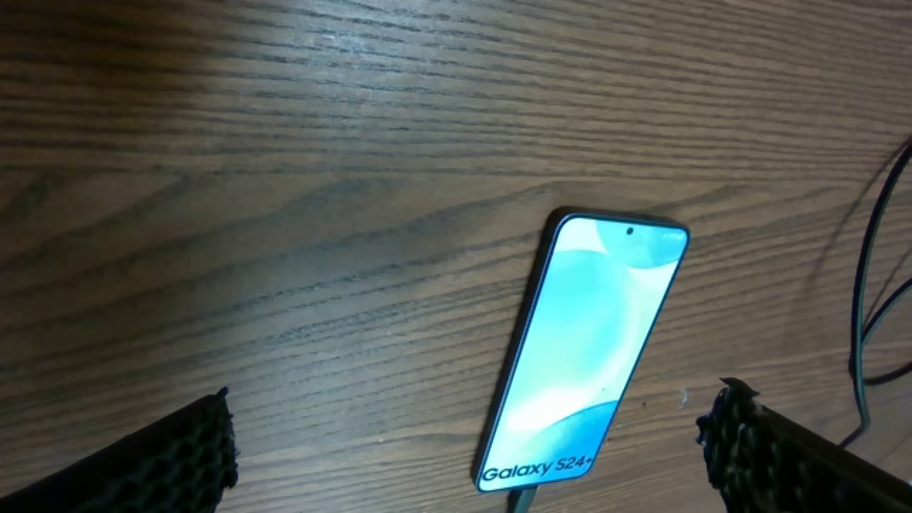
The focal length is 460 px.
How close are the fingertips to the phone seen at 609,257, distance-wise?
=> 132 mm in a straight line.
